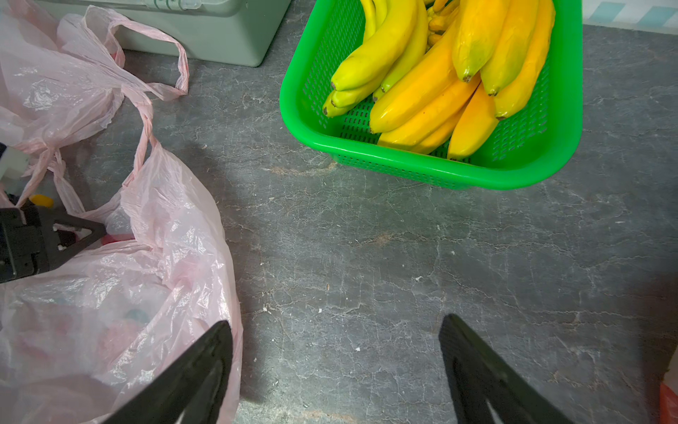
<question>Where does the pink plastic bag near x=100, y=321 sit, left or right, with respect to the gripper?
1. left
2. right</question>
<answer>1.</answer>
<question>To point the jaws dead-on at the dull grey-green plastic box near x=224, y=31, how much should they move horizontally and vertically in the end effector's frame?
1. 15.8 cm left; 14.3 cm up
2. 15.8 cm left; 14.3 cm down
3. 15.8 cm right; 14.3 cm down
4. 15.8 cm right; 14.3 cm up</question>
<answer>1.</answer>
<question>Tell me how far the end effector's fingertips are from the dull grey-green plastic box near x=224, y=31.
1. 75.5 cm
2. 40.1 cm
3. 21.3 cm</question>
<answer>2.</answer>
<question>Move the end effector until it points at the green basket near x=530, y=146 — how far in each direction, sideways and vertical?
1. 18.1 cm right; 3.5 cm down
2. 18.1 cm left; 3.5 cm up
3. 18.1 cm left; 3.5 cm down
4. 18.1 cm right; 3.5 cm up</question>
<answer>4.</answer>
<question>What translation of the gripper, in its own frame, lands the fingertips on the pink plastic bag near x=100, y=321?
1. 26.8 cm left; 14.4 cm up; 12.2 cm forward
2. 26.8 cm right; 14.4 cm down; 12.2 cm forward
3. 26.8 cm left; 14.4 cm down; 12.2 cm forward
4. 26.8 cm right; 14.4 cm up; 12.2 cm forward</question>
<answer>3.</answer>
